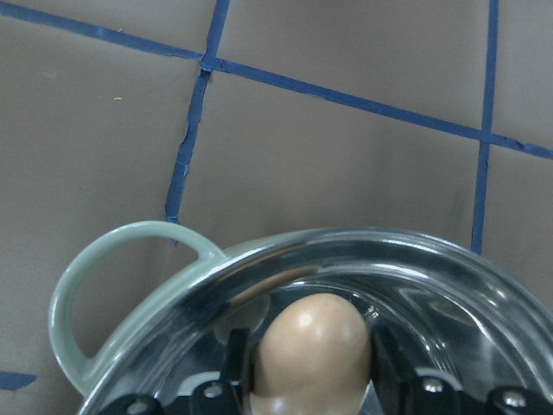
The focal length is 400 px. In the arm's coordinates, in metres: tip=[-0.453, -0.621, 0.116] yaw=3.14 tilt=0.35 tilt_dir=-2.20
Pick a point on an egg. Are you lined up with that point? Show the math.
Egg: at (312, 360)
Spot straight below the gripper: (309, 352)
Offset right in the picture ≈ -0.003 m
Offset up in the picture ≈ 0.000 m
Picture right, in the arm's axes = (cos(yaw), sin(yaw)) = (cos(3.14), sin(3.14)) = (-1.000, 0.002)
Picture up, in the arm's axes = (-sin(yaw), cos(yaw)) = (-0.002, -1.000)
Move = offset right · picture right + offset up · picture up = -0.003 · (-1.000, 0.002) + 0.000 · (-0.002, -1.000) = (0.003, 0.000) m
Goal = tip + move = (-0.453, -0.621) + (0.003, 0.000) = (-0.450, -0.621) m
Distance to move = √(0.003² + 0.000²) = 0.003 m
Lined up (within 0.02 m)? 0.003 < 0.02, so yes
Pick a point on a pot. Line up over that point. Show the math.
Pot: at (477, 328)
Spot straight below the gripper: (309, 352)
Offset right in the picture ≈ 0.095 m
Offset up in the picture ≈ 0.004 m
Picture right, in the arm's axes = (cos(yaw), sin(yaw)) = (cos(3.14), sin(3.14)) = (-1.000, 0.002)
Picture up, in the arm's axes = (-sin(yaw), cos(yaw)) = (-0.002, -1.000)
Move = offset right · picture right + offset up · picture up = 0.095 · (-1.000, 0.002) + 0.004 · (-0.002, -1.000) = (-0.095, -0.004) m
Goal = tip + move = (-0.453, -0.621) + (-0.095, -0.004) = (-0.548, -0.625) m
Distance to move = √((-0.095)² + (-0.004)²) = 0.095 m
Lined up to begin with (within 0.02 m)? 0.095 ≥ 0.02, so no
